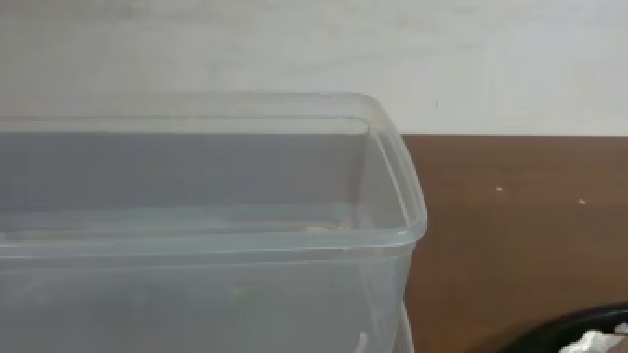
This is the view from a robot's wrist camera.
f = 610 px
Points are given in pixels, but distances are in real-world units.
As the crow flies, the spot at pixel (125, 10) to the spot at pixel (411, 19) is 26.9 cm.
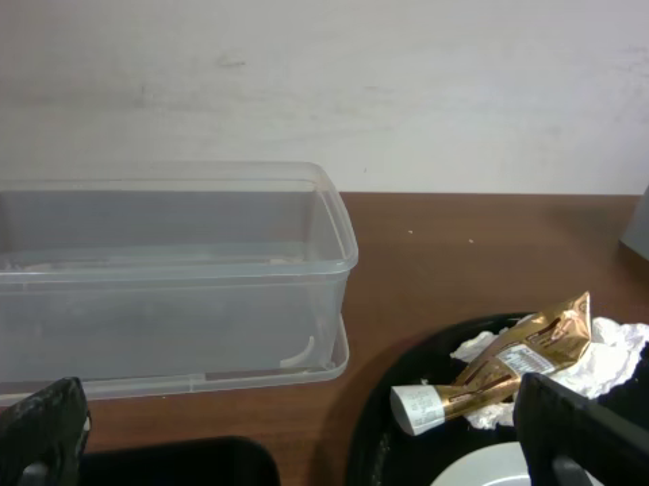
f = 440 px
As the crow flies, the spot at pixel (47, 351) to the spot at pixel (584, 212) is 67.2 cm.
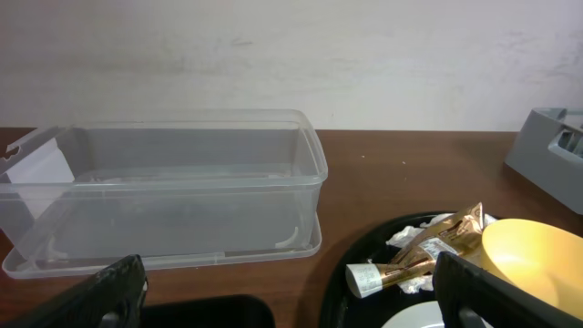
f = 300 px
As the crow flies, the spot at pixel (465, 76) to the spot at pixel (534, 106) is 19.3 cm.
